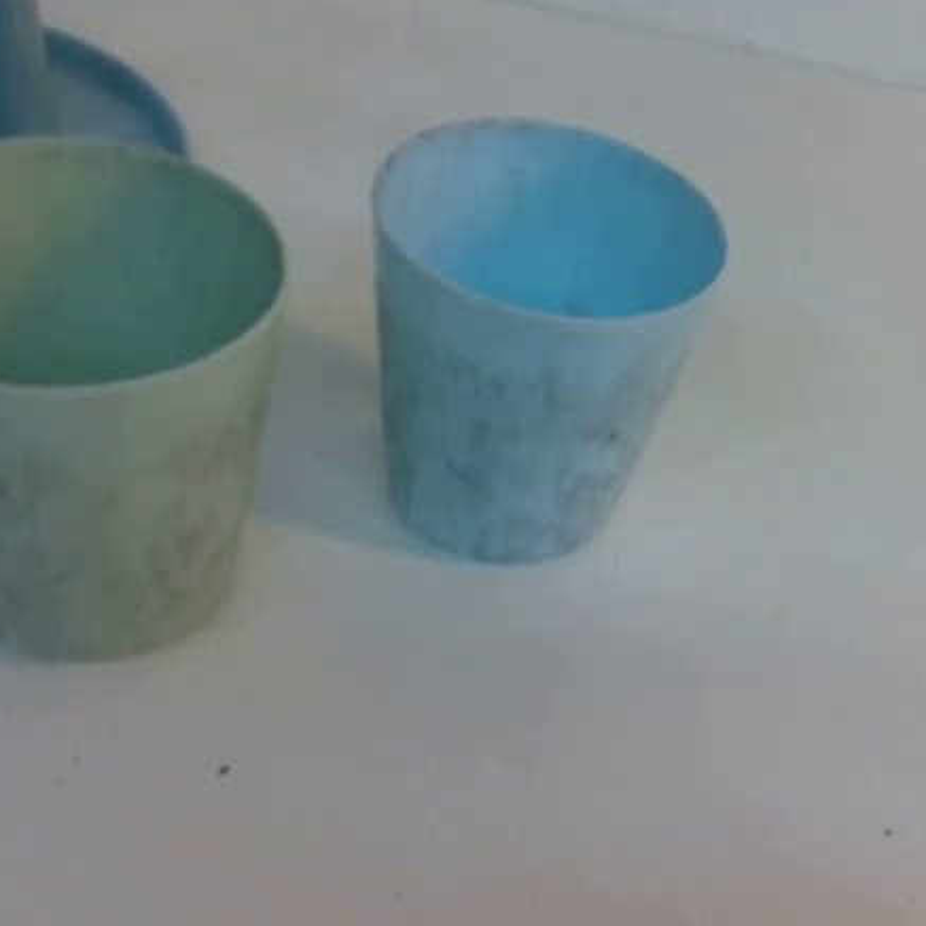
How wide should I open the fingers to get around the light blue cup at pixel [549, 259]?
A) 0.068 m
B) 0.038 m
A) 0.068 m
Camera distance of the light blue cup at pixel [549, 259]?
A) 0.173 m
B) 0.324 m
B) 0.324 m
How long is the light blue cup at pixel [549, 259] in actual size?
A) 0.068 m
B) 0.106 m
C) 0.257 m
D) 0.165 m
B) 0.106 m
